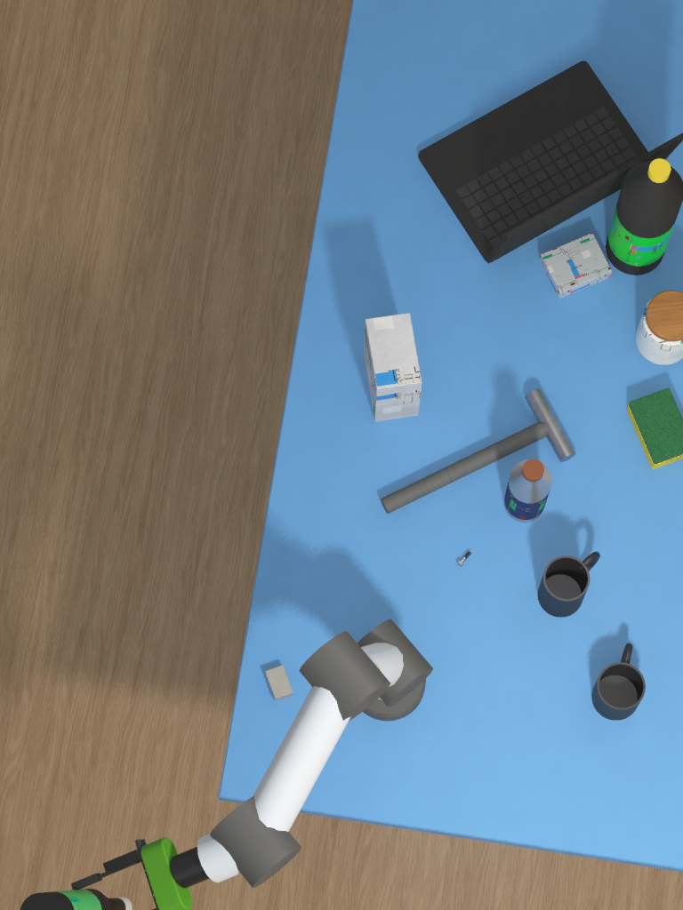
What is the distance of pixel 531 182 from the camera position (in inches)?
158.77

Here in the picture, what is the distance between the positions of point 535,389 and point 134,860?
0.92m

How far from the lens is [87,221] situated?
468.8 centimetres

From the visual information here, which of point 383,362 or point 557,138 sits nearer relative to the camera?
point 383,362

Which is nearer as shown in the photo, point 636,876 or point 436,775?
point 436,775

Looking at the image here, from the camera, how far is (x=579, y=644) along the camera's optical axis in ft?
12.63

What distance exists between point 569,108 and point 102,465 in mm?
1050

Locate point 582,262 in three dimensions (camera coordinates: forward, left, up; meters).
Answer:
(3.981, -0.355, 0.285)

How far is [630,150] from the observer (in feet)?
13.28

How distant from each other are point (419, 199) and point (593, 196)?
0.27 m

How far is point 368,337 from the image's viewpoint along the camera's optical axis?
12.494ft

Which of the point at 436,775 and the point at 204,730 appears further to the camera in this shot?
the point at 204,730

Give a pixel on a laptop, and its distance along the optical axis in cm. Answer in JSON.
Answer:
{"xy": [536, 161], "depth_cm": 404.2}

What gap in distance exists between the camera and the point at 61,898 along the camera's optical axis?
3507mm

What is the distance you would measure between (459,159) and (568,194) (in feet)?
0.56

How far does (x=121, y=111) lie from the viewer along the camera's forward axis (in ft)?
15.57

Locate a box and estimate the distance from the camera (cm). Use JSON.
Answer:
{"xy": [392, 367], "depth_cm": 379.5}

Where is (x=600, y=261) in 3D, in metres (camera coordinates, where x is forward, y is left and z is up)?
(3.982, -0.383, 0.286)

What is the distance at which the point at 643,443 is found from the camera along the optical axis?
3.91 metres
